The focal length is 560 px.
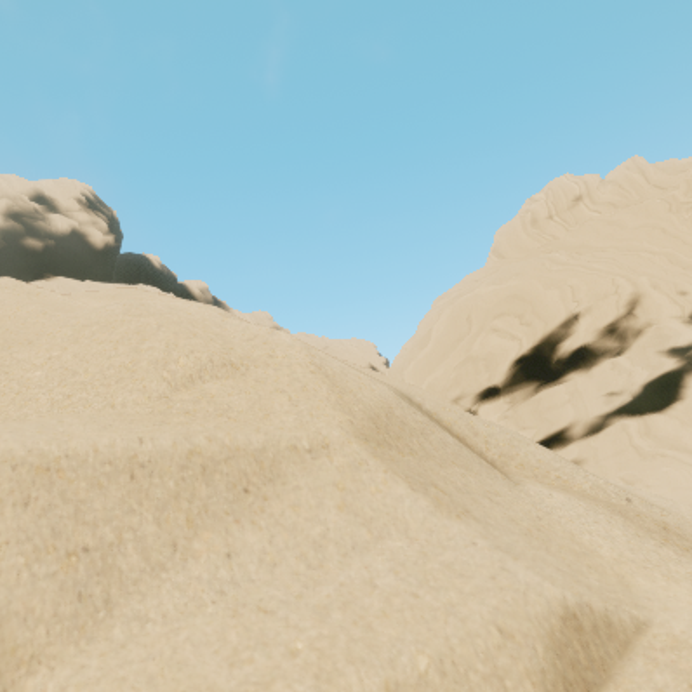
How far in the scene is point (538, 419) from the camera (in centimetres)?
3200

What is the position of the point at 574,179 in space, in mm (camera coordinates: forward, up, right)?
(50521, 13183, 18665)

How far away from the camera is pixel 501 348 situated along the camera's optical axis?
33.2 metres

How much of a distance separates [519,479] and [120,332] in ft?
2.81

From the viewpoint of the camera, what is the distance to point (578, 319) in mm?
33805

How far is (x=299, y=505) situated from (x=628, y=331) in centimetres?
3615

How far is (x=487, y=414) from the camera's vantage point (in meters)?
33.1

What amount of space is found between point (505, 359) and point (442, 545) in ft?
109

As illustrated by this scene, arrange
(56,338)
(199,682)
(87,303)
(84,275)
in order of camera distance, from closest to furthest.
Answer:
1. (199,682)
2. (56,338)
3. (87,303)
4. (84,275)

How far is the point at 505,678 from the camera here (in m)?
0.51

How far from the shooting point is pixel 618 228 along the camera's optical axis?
143 ft

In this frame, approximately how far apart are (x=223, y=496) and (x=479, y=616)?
0.32 meters

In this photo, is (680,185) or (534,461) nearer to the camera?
(534,461)

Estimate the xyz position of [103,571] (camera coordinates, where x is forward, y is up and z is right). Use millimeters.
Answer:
(527, -233, -250)

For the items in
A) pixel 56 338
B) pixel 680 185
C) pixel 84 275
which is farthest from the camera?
pixel 84 275

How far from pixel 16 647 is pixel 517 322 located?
114ft

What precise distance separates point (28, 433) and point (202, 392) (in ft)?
1.00

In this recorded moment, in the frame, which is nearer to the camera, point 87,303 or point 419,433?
point 419,433

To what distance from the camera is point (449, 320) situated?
3830cm

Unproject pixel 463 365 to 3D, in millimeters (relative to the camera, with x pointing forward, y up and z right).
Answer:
(34284, -1471, 6912)

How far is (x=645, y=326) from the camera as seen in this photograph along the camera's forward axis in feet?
109

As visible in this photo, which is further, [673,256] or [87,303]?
[673,256]

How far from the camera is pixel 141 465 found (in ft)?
2.15
